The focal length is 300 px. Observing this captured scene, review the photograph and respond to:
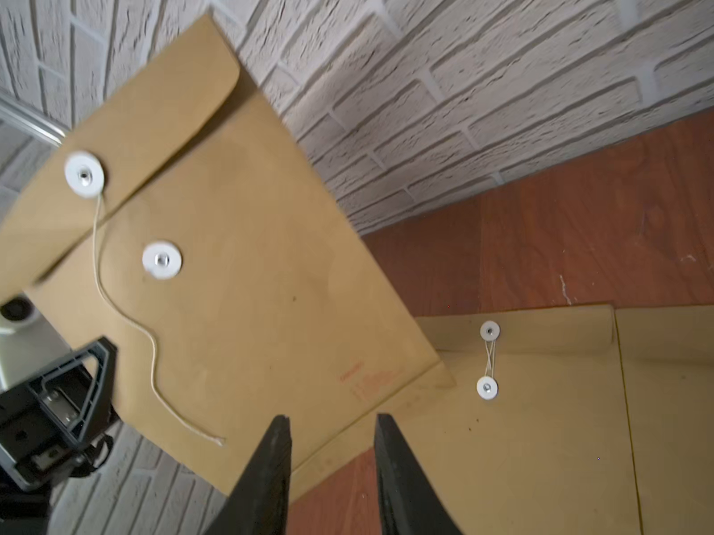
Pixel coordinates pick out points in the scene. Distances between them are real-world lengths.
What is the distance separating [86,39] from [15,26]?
118 mm

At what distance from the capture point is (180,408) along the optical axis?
228 millimetres

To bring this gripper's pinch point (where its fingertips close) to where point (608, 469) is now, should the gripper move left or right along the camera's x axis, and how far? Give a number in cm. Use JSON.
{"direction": "right", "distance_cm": 21.5}

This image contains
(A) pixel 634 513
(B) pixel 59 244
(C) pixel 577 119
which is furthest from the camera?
(C) pixel 577 119

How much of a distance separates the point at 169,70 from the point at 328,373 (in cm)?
20.7

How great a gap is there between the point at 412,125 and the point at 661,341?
329 millimetres

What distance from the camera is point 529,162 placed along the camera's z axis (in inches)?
16.58

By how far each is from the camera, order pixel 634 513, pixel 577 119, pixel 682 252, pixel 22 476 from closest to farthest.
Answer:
pixel 22 476 → pixel 634 513 → pixel 682 252 → pixel 577 119

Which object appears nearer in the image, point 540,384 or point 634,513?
point 634,513

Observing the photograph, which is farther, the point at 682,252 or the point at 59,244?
the point at 682,252

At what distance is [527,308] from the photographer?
375 millimetres

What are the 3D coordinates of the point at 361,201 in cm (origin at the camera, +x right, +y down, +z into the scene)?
(0.5, -11.3, 55.0)

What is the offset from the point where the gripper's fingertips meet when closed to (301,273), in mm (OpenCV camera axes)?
(-32, -45, 107)

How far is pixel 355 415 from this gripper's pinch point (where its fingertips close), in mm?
159

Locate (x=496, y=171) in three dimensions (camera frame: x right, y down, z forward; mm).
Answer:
(196, -128, 442)

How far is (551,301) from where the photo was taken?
0.358 meters

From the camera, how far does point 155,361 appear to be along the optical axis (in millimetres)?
215

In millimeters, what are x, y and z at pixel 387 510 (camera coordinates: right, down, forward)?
(7, 58, 79)

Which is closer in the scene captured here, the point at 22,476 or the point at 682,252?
the point at 22,476

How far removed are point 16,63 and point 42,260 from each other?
1.805ft

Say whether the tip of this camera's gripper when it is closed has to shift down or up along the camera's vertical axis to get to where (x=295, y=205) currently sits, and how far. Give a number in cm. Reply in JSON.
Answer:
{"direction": "up", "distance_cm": 8.6}

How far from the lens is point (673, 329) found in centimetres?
28.1

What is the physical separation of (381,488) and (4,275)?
0.942 feet

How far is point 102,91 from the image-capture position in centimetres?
47.7

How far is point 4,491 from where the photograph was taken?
0.714 feet

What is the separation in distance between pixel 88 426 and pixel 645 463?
1.444 ft

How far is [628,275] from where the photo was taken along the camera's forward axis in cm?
32.1
